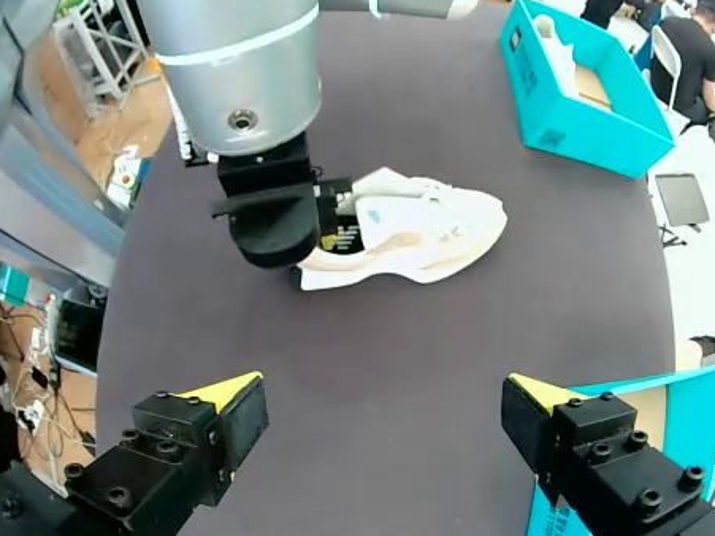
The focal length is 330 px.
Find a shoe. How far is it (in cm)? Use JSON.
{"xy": [417, 229], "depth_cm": 37.4}
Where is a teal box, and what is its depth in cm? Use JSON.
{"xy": [625, 138], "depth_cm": 45.7}
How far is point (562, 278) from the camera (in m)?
0.461
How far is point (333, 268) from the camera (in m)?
0.390
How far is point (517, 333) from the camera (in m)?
0.427
